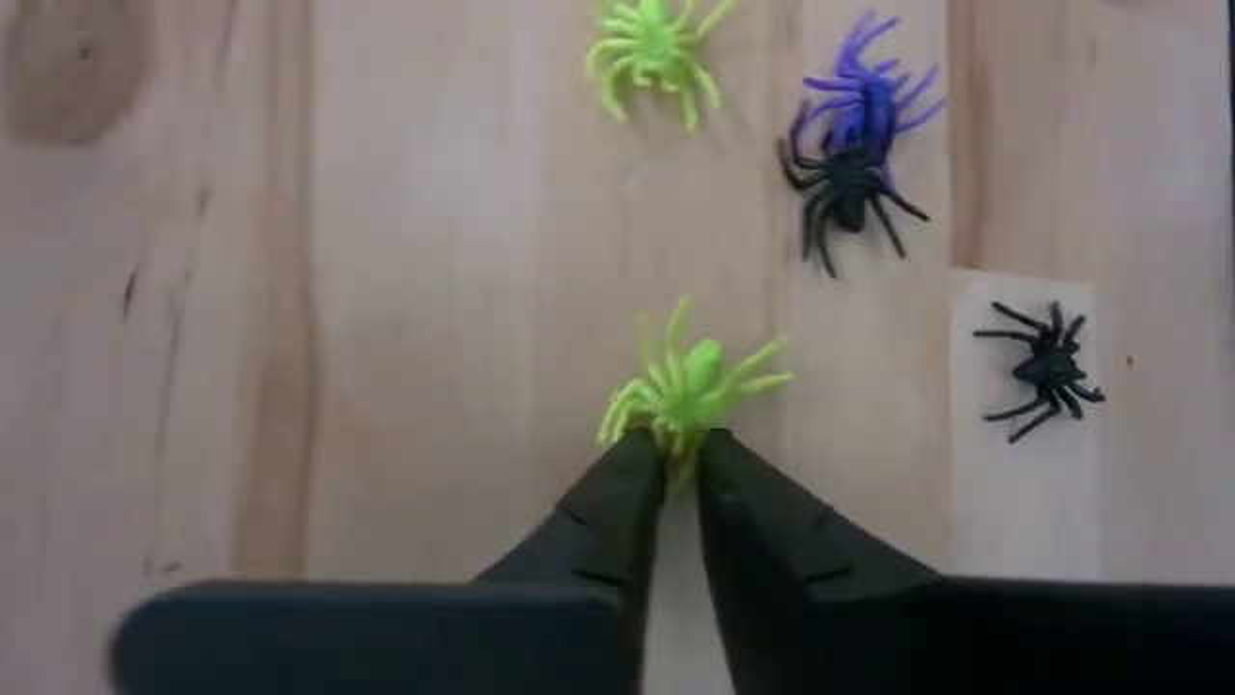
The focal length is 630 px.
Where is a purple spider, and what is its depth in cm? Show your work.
Pixel: (869, 107)
Edge pixels: (837, 60), (913, 129)
Size in pixels = √((913 − 837)² + (129 − 60)²) = 103 px
Physical size ≈ 2.2 cm
Distance from the camera = focal length × physical size ÷ size in pixels = 630 × 2.2 ÷ 103 = 13.5 cm
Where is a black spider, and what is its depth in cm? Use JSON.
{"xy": [1048, 369], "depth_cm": 13.9}
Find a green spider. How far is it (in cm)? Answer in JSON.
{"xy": [653, 39], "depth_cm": 11.4}
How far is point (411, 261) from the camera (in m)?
0.100
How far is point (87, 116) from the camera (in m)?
0.087
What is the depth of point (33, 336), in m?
0.084
